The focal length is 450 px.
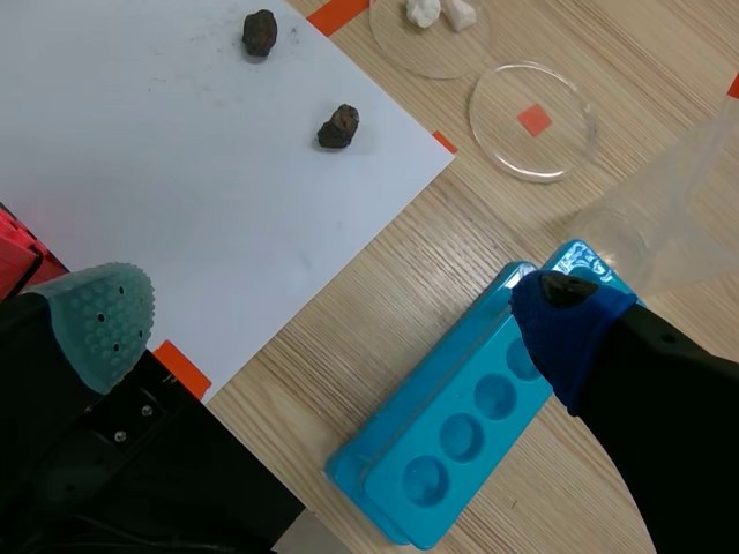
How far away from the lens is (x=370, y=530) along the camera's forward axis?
0.793 ft

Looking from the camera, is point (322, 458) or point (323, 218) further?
point (323, 218)

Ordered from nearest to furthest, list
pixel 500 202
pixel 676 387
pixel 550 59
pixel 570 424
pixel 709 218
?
pixel 676 387 < pixel 709 218 < pixel 570 424 < pixel 500 202 < pixel 550 59

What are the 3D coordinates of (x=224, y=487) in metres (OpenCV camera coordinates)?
(-0.079, 0.111, 0.233)

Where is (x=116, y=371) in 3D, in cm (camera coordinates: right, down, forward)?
(-5.6, 2.1, 9.6)

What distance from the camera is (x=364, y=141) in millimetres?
292

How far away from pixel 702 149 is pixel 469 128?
0.458ft

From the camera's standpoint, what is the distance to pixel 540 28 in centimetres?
33.9

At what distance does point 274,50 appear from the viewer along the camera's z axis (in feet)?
0.97

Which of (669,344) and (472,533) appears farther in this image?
(472,533)

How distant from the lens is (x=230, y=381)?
24.6cm

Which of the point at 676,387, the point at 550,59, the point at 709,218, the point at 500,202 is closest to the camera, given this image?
the point at 676,387

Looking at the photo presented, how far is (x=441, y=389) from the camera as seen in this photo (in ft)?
0.69

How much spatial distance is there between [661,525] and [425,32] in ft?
1.07

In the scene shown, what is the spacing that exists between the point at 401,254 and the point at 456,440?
116mm

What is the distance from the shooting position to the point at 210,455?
0.772 ft

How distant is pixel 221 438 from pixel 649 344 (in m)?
0.22

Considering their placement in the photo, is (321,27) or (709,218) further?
(321,27)

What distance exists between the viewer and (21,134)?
0.26 meters

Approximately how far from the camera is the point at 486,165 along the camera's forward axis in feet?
1.00

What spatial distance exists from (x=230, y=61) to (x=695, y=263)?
29.5cm

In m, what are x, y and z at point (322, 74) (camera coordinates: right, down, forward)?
(-0.036, -0.133, 0.298)

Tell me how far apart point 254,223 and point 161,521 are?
0.17m
